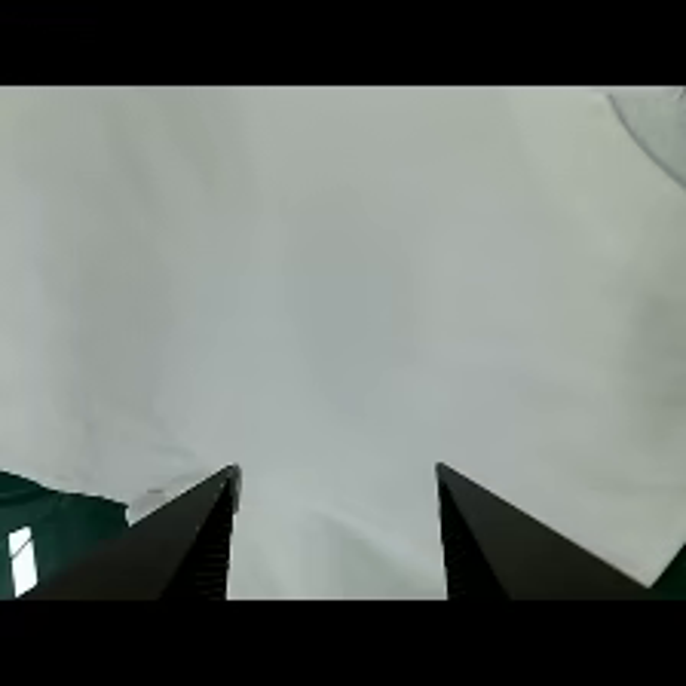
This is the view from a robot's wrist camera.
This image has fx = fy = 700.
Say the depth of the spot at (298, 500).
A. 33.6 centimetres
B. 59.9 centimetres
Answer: A
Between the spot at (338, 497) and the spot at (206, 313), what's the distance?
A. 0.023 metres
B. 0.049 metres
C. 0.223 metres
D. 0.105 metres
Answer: D
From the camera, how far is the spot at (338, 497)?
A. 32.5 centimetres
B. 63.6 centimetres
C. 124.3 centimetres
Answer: A
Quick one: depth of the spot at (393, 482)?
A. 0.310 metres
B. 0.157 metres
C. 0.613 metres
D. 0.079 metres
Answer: A
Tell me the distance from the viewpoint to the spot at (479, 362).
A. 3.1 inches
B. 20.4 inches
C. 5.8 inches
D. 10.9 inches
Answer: D
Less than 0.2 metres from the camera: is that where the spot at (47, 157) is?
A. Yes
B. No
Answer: B
